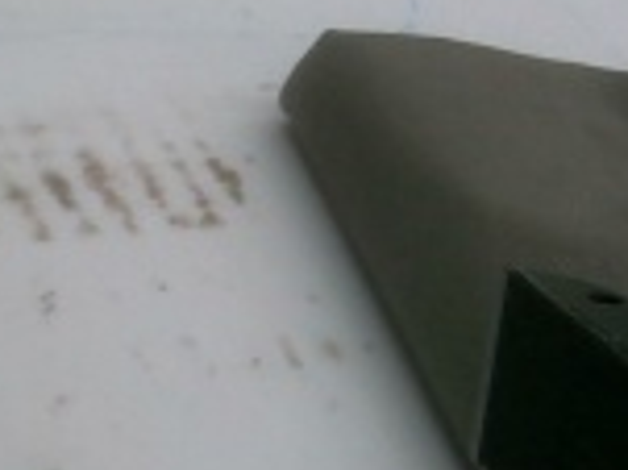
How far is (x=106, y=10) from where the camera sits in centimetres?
26.7

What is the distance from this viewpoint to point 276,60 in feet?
0.926

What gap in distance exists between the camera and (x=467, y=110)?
241 millimetres

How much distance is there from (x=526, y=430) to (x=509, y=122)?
0.509 feet

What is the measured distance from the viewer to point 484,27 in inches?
13.74

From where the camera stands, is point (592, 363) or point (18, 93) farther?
point (18, 93)

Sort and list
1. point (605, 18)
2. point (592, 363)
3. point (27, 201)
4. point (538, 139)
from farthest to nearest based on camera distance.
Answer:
point (605, 18), point (538, 139), point (27, 201), point (592, 363)

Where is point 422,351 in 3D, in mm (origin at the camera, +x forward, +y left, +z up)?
(207, -22, -26)

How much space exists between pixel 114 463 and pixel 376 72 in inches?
4.86

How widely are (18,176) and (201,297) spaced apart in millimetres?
52

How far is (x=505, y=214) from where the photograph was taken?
0.212 m

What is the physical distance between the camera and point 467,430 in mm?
194

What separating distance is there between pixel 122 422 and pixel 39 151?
77 millimetres

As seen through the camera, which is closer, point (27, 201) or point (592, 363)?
point (592, 363)

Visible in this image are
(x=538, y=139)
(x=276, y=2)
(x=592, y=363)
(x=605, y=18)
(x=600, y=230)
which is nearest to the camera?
(x=592, y=363)

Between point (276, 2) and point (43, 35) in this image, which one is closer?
point (43, 35)

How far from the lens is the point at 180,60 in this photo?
0.263 metres

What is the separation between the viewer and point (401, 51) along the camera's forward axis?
249 mm

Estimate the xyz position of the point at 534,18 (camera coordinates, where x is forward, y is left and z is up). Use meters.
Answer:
(0.369, -0.077, 0.079)

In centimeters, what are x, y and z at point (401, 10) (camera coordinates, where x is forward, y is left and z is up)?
(33.5, -2.7, 7.7)

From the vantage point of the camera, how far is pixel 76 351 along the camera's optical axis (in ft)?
0.579

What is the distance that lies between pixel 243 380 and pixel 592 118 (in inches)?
4.95
